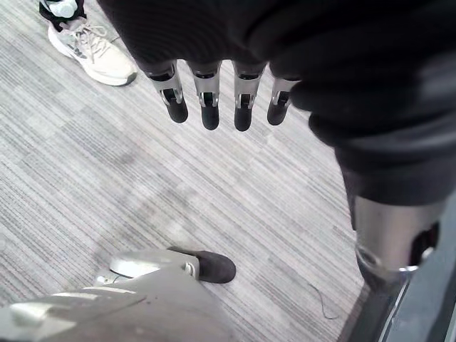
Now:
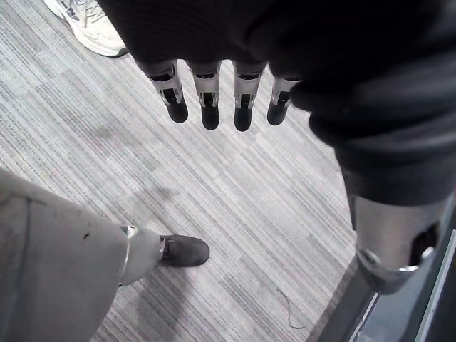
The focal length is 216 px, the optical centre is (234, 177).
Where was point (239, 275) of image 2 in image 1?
[269, 274]
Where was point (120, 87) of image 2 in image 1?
[134, 114]
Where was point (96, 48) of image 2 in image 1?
[107, 80]
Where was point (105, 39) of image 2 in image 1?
[113, 70]
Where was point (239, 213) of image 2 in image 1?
[261, 215]
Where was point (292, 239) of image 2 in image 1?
[316, 233]
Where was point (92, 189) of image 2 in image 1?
[126, 213]
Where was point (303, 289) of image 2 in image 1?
[333, 281]
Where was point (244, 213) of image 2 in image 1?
[266, 215]
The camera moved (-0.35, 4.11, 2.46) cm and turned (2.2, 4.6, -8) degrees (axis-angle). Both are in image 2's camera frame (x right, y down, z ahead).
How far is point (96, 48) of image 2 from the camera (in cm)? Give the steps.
Match in image 1: (107, 80)
Lens distortion: small
Without the rotation = (107, 80) rotated by (-2.2, -4.6, 8) degrees = (100, 67)
Parallax in y = 67 - 48 = 19 px
Pixels from centre = 67 - 177 = -110 px
Depth = (focal length · move down - pixels from centre · move ahead) / parallax = (216 · 4.11 - (-110) · 2.46) / 19 = (887.76 - (-270.6)) / 19 = 1158.36 / 19 = 61.0 cm
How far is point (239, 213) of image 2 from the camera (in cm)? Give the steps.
Match in image 1: (261, 215)
Lens distortion: small
Without the rotation = (261, 215) rotated by (-2.2, -4.6, 8) degrees = (238, 226)
Parallax in y = 226 - 213 = 13 px
Pixels from centre = 226 - 177 = 49 px
Depth = (focal length · move down - pixels from centre · move ahead) / parallax = (216 · 4.11 - 49 · 2.46) / 13 = (887.76 - 120.54) / 13 = 767.22 / 13 = 59.0 cm
